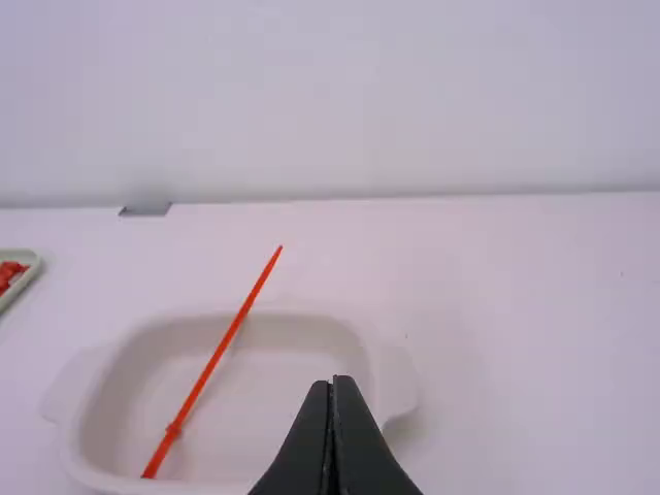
The image puts point 40,343 at a depth of 349mm.
Measured from the camera, point 235,156 sits behind point 558,318 by 182mm.
From the lens, point 504,206 is about 547mm away.
Point 524,327 lies at roughly 358mm from the camera.
